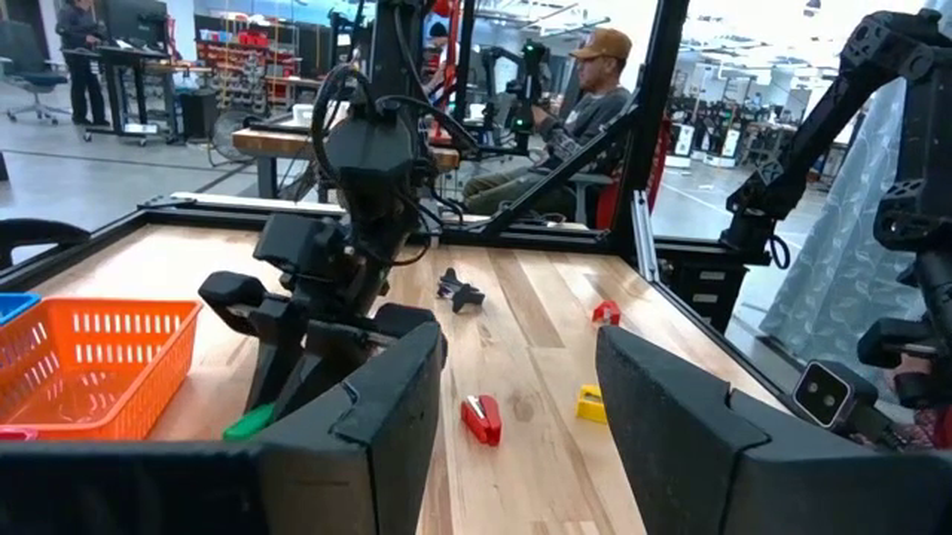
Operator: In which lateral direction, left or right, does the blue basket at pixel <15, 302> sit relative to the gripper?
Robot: left
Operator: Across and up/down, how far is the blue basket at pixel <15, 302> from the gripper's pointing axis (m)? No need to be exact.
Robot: left: 0.35 metres; down: 0.08 metres
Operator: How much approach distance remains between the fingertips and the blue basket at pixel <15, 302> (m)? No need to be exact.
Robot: 0.22 metres
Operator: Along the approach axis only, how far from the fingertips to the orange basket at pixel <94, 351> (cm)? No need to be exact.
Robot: 23 centimetres
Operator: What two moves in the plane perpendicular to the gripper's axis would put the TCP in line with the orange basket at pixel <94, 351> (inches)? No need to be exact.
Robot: left: 12 inches; down: 5 inches
